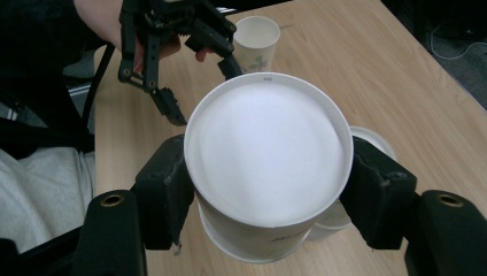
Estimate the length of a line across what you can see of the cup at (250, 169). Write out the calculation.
Physical size ~ 5.2 cm
Edge pixels: (194, 185), (352, 142)
Size in the image = sqrt((352 - 194)**2 + (185 - 142)**2) = 164 px
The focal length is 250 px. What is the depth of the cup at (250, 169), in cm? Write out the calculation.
Depth = focal length * physical size / size in the image = 250 * 5.2 / 164 = 7.9 cm
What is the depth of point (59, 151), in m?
0.383
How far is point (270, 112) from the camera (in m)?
0.091
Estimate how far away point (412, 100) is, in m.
0.404
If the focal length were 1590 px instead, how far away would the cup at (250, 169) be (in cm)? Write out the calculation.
Depth = focal length * physical size / size in the image = 1590 * 5.2 / 164 = 50.4 cm
